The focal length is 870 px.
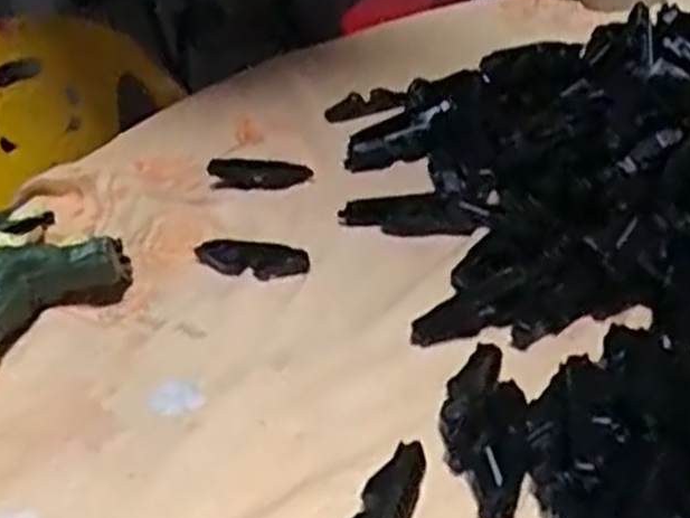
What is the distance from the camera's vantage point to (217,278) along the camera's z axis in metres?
0.578

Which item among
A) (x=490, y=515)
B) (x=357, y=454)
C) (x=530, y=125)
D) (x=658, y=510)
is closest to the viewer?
(x=658, y=510)

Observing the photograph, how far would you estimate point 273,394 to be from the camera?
0.462 metres

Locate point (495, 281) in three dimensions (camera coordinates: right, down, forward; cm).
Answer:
(8.4, 1.3, 49.0)

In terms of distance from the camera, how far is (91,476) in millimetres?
420

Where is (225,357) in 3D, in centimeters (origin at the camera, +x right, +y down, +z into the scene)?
(-6.8, 5.6, 49.5)

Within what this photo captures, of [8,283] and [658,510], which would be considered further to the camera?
[8,283]

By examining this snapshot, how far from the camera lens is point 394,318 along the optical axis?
0.506 m

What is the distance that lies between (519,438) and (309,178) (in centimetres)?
35.9

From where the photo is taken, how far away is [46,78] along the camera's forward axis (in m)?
1.746

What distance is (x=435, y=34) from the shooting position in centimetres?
105.8

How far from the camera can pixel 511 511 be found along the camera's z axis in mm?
363

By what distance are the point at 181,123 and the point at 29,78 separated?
3.353ft

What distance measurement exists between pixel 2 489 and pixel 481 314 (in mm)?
262

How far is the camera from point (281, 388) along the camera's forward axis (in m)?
0.464

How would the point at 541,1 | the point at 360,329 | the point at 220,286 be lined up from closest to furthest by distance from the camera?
1. the point at 360,329
2. the point at 220,286
3. the point at 541,1

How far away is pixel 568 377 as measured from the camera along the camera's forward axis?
39.7 centimetres

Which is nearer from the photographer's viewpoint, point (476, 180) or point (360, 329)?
point (360, 329)

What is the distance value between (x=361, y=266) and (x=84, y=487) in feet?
0.765

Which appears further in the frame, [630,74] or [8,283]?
[630,74]

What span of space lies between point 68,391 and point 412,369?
0.193 meters

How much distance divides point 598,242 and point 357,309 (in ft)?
0.465

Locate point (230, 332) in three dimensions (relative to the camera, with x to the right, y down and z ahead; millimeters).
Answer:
(-69, 44, 521)
